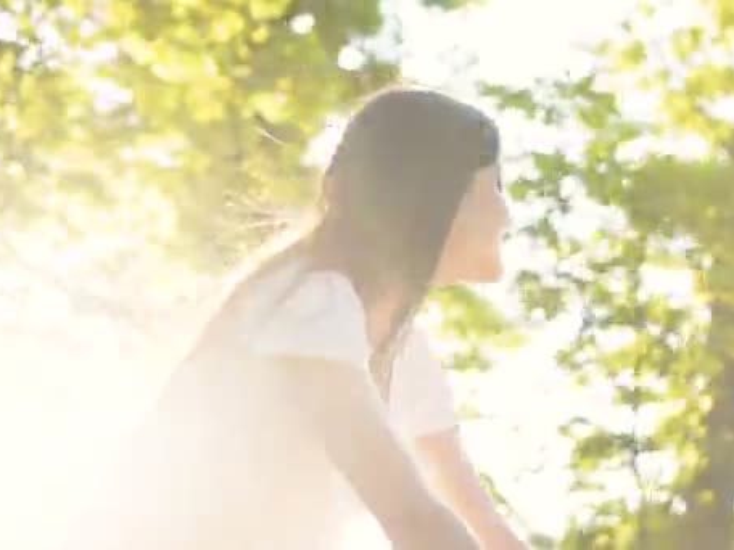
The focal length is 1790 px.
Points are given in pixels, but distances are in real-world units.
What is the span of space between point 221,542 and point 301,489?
13 centimetres

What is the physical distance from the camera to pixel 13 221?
11.4 metres

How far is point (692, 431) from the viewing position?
8.96 metres

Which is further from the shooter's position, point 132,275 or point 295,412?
point 132,275

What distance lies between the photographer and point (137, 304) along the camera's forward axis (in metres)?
9.45

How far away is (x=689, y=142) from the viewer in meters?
9.48

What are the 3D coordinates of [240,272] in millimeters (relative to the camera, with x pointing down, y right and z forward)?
(-3, -176, 2495)

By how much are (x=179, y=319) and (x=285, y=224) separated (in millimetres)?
286

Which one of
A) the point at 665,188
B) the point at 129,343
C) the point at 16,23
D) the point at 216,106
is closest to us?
the point at 129,343

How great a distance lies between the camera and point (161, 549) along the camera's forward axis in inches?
96.6

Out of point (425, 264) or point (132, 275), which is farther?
point (132, 275)

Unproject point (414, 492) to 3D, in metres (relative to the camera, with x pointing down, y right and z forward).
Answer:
(0.27, 0.06, 2.24)

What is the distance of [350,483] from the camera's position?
227cm

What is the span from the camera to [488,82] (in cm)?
896

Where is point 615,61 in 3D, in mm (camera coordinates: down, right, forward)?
(-1134, 1322, 9509)

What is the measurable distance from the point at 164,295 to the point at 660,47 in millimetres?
3064

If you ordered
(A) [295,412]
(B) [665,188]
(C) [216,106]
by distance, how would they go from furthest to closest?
1. (C) [216,106]
2. (B) [665,188]
3. (A) [295,412]

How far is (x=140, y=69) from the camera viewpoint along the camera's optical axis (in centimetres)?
987

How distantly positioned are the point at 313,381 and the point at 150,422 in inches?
13.2

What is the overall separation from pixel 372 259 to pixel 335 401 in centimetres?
24

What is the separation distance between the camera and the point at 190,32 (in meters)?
10.1

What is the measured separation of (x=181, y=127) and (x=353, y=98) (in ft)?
3.36
